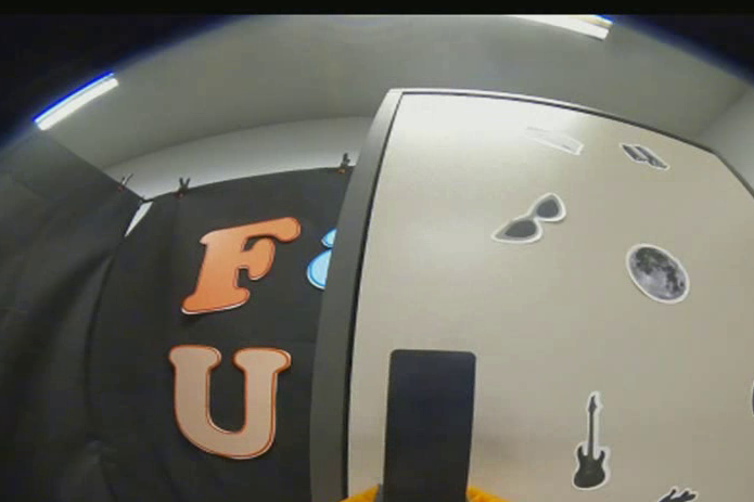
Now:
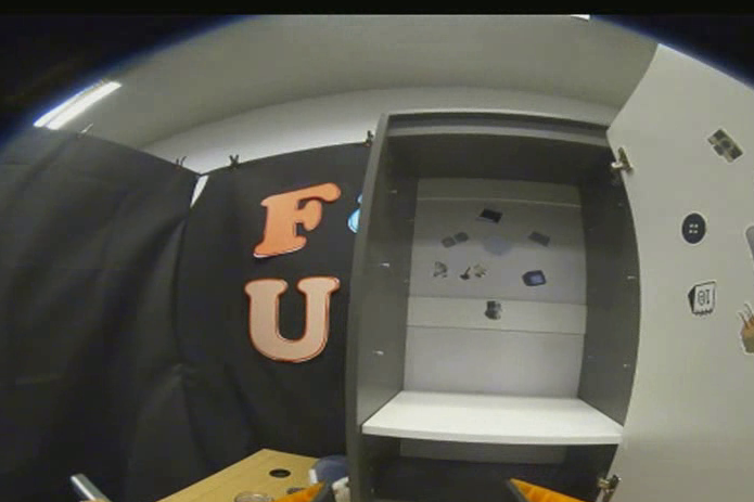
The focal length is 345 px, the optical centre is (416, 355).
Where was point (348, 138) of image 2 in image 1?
[320, 162]
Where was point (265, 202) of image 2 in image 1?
[205, 238]
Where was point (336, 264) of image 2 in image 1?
[289, 330]
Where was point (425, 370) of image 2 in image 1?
hidden
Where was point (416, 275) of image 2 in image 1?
hidden
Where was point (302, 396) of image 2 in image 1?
[252, 499]
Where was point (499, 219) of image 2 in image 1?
hidden
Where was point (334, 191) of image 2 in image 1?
[293, 228]
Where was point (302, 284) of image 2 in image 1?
[240, 357]
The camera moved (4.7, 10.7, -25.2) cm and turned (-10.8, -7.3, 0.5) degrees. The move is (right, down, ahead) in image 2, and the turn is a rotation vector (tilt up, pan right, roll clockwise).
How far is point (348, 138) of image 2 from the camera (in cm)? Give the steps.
Match in image 1: (320, 162)
Lens distortion: too large to triangulate
Depth by eye ~ 111.1 cm
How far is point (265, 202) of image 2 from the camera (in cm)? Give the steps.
Match in image 1: (205, 238)
Lens distortion: too large to triangulate
Depth by eye ~ 99.0 cm
